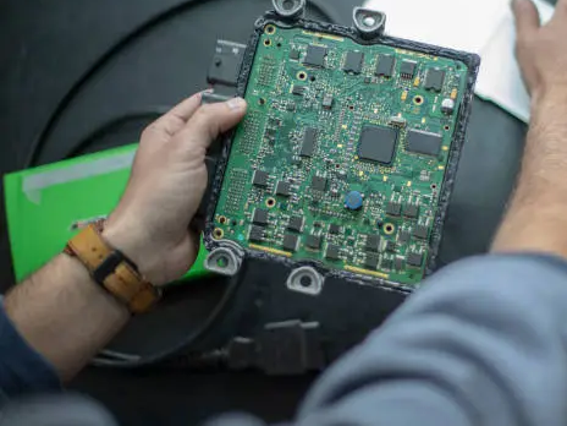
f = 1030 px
Judging by the image, how wide do you think the wristwatch at pixel 113,269 is? Answer: 2.7 cm.
I'd like the distance from the camera to the wristwatch at pixel 113,269. Answer: 74.5 cm.
